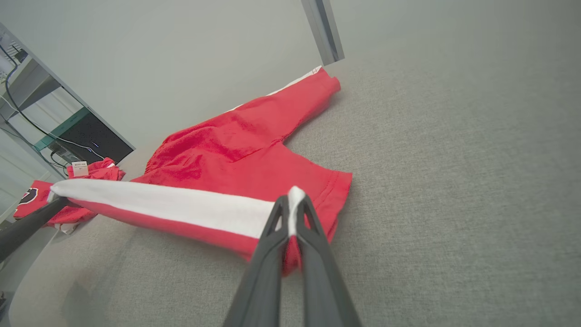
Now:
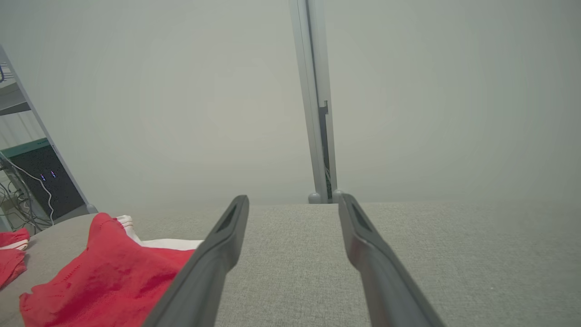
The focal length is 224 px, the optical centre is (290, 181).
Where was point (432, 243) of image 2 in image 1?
[402, 65]
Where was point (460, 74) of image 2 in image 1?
out of view
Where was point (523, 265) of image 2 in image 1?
[469, 54]
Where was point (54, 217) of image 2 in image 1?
hidden
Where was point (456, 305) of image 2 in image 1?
[413, 87]
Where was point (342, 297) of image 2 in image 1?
[335, 109]
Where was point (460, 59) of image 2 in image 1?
out of view
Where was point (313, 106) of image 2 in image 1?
out of view
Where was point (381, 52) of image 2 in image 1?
out of view
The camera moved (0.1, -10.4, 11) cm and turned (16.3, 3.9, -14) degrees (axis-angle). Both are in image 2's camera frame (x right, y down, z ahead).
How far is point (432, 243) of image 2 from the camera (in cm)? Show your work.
Match in image 1: (402, 65)
Lens distortion: small
Corrected for the turn = (402, 65) rotated by (-16.3, -3.9, 14) degrees = (390, 163)
Shift in y = 163 - 243 = -80 px
Pixels from centre = 163 - 181 = -18 px
Depth = (focal length * move down - pixels from centre * move ahead) / shift = (224 * (-10.4) - (-18) * 11) / (-80) = (-2329.6 - (-198)) / (-80) = -2131.6 / (-80) = 26.6 cm
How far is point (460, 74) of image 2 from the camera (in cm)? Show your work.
Match in image 1: out of view, so can't triangulate
Depth ~ 48.6 cm
